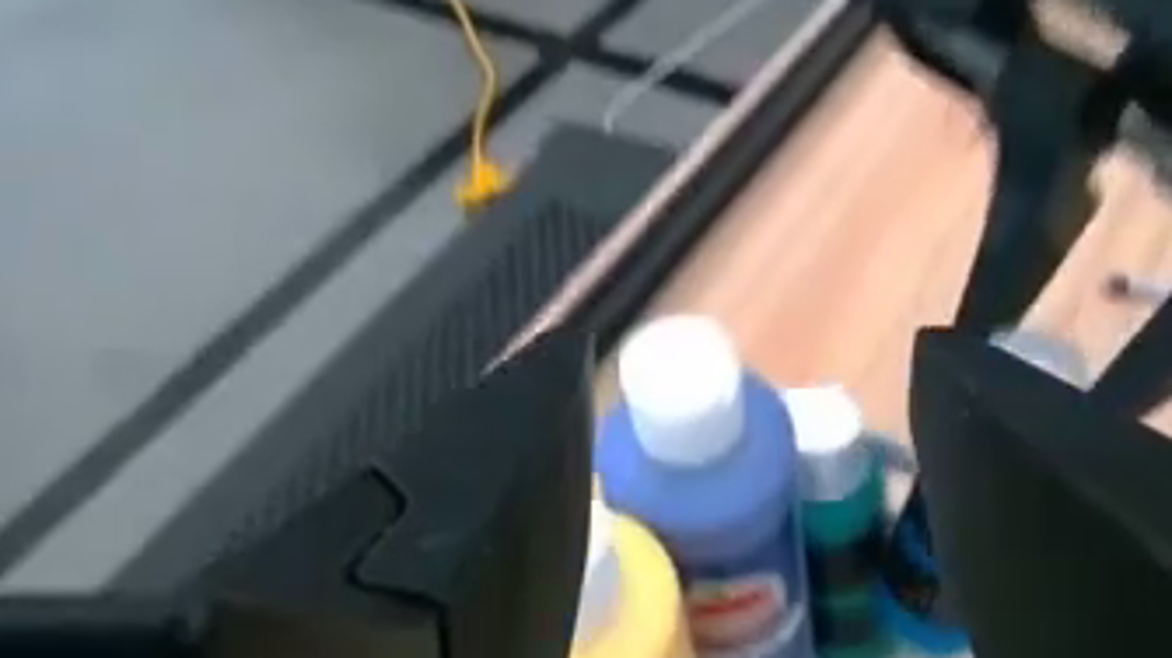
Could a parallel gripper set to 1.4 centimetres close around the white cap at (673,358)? no
